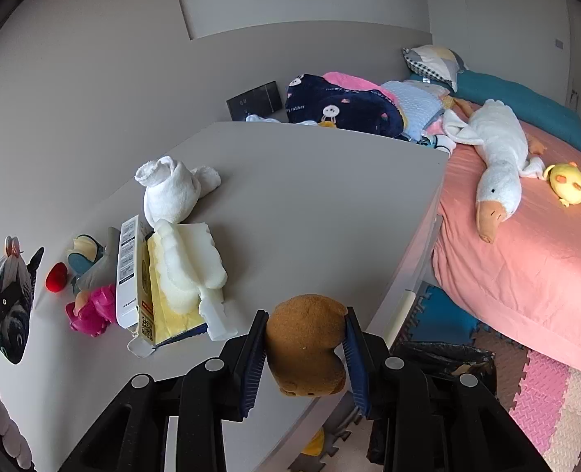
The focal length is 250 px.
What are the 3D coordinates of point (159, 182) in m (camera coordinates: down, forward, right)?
(-0.052, 0.210, -0.123)

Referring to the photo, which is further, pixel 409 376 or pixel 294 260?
pixel 294 260

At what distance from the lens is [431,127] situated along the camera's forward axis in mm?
722

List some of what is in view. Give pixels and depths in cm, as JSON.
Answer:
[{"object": "carton", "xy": [135, 282], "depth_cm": 17.8}, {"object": "black bin", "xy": [449, 362], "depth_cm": 58.0}, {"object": "brown plush", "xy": [307, 343], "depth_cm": 9.5}]

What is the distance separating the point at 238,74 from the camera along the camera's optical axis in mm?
524

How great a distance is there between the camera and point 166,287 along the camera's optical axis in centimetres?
16.1

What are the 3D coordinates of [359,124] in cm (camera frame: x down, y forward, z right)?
(-23.9, 48.4, 14.3)

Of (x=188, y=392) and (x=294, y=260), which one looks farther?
(x=294, y=260)

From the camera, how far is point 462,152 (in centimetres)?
72.5

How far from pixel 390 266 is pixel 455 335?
864 millimetres

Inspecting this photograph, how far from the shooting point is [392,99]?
0.51m

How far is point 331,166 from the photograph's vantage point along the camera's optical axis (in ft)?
0.93

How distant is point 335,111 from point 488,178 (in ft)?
1.49

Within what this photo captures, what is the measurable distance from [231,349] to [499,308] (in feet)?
2.95

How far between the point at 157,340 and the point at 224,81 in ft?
1.87

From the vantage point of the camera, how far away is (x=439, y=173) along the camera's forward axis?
241 mm

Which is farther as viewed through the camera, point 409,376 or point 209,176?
point 209,176

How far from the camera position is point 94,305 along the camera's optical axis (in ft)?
0.55
